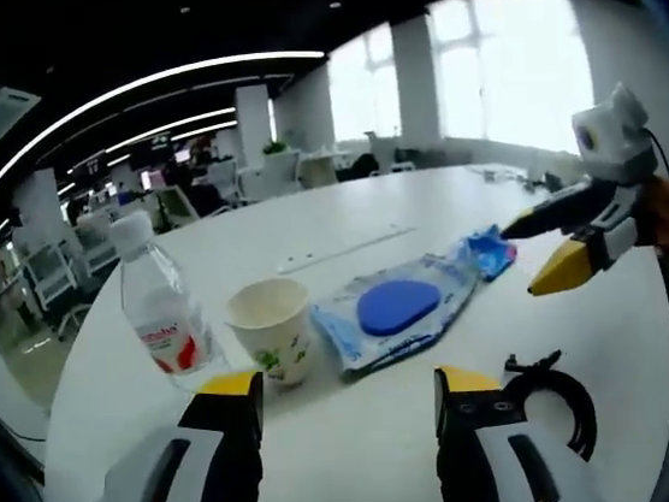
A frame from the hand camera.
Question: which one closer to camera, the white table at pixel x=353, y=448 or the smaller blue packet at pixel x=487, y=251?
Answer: The white table

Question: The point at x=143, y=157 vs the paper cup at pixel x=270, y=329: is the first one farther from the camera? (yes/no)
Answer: Yes

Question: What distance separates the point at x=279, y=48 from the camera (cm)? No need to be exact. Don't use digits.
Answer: Three hundred thirty-one centimetres

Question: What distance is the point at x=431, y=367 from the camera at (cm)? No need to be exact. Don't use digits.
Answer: Twenty-one centimetres

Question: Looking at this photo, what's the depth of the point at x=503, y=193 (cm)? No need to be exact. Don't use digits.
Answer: Seventy-five centimetres

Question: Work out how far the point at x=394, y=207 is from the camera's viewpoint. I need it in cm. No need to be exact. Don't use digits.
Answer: Sixty-six centimetres

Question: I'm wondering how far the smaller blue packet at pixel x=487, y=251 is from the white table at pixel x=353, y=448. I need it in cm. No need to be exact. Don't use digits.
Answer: Thirty-five centimetres

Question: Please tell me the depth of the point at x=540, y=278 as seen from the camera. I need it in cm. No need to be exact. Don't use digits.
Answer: Fourteen centimetres

